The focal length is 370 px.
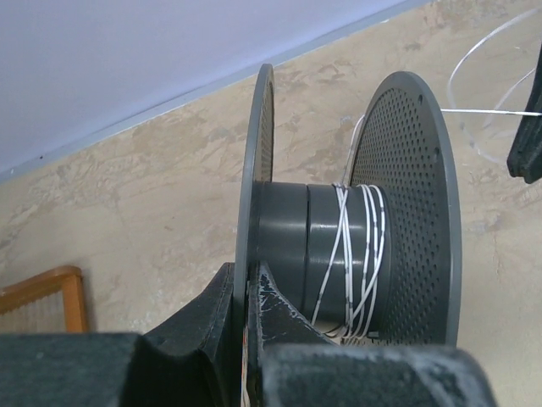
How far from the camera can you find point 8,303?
0.430 metres

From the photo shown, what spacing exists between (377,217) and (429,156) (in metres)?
0.038

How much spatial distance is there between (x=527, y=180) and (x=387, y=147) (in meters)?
0.081

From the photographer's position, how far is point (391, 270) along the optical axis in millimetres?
155

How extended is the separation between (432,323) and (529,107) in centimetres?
13.2

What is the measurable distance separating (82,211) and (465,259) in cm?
48.7

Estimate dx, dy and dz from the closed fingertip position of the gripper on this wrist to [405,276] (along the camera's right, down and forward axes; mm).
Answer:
(63, 2, -4)

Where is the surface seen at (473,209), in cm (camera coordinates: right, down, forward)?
(23.2, 0.7, 41.7)

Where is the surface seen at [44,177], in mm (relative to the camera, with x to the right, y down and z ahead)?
(-341, -39, 537)

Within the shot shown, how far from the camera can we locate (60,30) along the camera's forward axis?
1.463 feet

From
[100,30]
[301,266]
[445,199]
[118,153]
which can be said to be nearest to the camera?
[445,199]

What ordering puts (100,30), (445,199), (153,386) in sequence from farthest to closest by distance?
(100,30), (445,199), (153,386)

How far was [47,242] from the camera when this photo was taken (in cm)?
48.7

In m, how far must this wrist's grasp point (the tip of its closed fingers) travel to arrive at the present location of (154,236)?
0.347

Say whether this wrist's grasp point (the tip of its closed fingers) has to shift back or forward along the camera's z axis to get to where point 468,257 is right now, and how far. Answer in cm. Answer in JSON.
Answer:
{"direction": "forward", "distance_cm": 24.8}

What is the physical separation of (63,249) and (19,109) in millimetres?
214

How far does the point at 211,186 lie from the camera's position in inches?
19.08

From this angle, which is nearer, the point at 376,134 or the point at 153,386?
the point at 153,386

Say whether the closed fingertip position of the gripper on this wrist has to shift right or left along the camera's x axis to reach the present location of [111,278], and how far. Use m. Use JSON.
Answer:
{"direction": "left", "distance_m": 0.190}

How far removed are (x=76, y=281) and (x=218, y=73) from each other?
1.206 ft

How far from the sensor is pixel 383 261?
15.8cm

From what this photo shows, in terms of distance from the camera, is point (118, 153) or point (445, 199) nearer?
point (445, 199)

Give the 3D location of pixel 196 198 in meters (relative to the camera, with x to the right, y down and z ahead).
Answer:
(-0.099, -0.006, 0.480)

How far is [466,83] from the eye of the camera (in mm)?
493

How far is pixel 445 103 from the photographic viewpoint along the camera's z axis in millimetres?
486

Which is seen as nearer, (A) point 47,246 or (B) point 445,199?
(B) point 445,199

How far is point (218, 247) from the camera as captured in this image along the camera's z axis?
44.5cm
